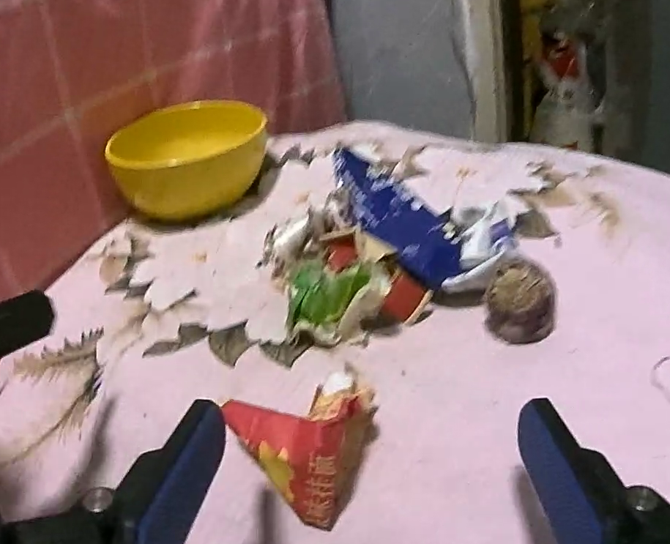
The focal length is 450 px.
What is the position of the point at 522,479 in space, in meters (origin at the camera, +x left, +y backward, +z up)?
(-0.061, -0.128, -0.068)

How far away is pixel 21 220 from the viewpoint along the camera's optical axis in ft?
0.924

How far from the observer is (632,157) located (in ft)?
3.209

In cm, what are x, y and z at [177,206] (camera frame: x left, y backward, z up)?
(12.1, -32.8, 5.0)

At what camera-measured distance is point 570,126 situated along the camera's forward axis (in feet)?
4.482

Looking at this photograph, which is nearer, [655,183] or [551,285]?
[551,285]

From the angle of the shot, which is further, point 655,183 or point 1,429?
point 655,183

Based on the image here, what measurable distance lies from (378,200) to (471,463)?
167mm

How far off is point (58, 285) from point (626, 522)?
13.93 inches

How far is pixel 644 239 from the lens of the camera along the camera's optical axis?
0.670ft

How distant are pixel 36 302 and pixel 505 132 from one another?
75.1 cm

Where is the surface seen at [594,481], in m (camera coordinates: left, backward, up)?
(-0.048, -0.068, -0.039)

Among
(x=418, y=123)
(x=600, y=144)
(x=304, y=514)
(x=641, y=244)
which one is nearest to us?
(x=304, y=514)

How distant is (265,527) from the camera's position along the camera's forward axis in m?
0.133

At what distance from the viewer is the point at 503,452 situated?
13.8 cm

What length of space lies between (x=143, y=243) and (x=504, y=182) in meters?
0.263

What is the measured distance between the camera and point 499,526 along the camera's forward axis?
0.118 metres

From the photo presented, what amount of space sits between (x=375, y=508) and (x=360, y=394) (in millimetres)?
39

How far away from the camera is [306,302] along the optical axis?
0.200 meters

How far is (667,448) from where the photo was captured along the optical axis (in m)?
0.118

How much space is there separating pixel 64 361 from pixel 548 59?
5.220ft

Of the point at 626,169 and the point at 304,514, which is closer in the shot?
the point at 304,514

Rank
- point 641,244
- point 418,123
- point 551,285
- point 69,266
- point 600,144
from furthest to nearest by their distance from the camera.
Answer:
point 600,144, point 418,123, point 69,266, point 641,244, point 551,285
